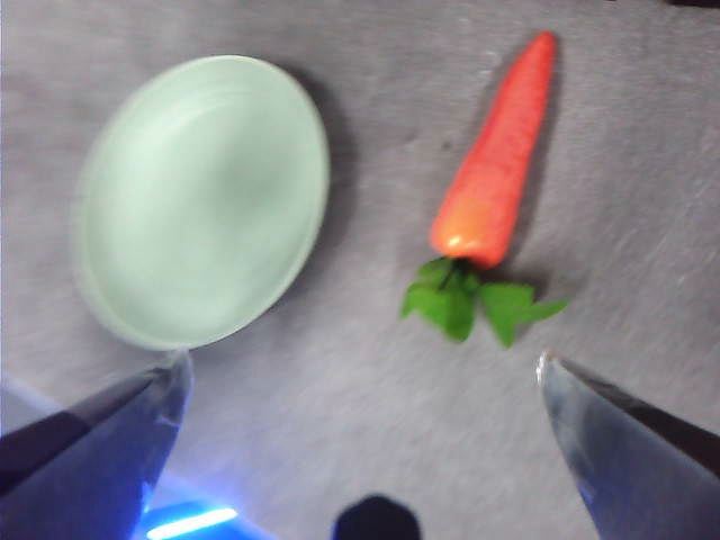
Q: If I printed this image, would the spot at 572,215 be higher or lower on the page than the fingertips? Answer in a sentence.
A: In the image, the spot at 572,215 appears higher than the fingertips.
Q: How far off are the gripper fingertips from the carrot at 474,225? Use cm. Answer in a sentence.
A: The Euclidean distance from the gripper fingertips to the carrot at 474,225 is 14.4 cm.
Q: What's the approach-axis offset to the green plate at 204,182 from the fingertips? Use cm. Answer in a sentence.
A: Measured along the approach axis, the fingertips are short of the green plate by 25.7 cm.
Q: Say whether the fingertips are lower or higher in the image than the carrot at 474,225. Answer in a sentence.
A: In the image, the fingertips appear lower than the carrot at 474,225.
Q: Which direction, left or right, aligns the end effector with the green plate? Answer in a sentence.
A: The side of the gripper that the green plate is on is the left.
